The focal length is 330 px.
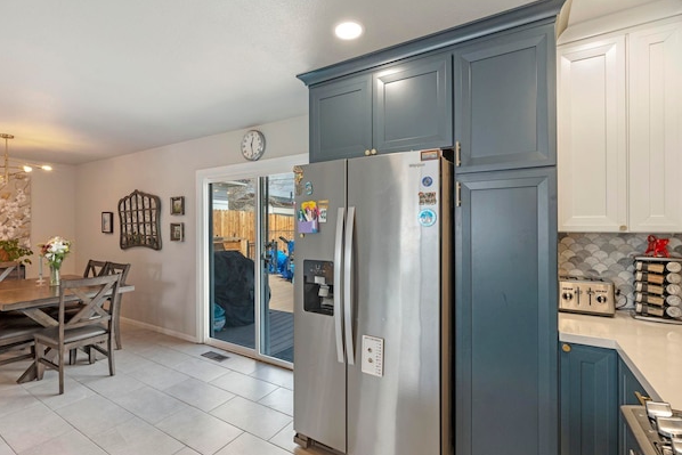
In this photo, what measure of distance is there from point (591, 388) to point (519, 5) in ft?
6.01

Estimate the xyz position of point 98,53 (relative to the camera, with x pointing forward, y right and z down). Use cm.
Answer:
(203, -150, -108)

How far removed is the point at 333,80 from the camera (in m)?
2.25

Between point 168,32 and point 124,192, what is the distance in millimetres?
3788

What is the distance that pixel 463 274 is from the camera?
1.79 m

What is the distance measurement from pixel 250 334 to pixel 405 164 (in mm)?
2891

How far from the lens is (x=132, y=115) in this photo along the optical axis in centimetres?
318

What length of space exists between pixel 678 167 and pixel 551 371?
1.15m

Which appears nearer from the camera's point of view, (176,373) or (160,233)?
(176,373)

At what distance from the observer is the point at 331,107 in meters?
2.25

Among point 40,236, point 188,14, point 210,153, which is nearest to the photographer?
point 188,14

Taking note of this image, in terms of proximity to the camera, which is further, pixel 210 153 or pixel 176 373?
pixel 210 153

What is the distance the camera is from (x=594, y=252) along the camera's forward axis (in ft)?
6.68

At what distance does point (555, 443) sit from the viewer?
5.15 ft

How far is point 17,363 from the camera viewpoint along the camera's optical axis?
10.9ft

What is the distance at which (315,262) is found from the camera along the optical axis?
2069 millimetres

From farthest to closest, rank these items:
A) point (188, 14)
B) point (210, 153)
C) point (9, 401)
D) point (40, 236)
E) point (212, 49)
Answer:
point (40, 236) → point (210, 153) → point (9, 401) → point (212, 49) → point (188, 14)

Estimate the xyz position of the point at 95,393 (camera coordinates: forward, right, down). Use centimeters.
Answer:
(274, -208, 141)

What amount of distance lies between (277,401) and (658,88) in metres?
3.13

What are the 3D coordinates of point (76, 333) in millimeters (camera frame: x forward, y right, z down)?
(2871, -2332, 938)

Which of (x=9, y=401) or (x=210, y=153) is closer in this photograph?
(x=9, y=401)

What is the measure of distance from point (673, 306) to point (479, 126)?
54.8 inches

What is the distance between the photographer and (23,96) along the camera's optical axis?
266 cm
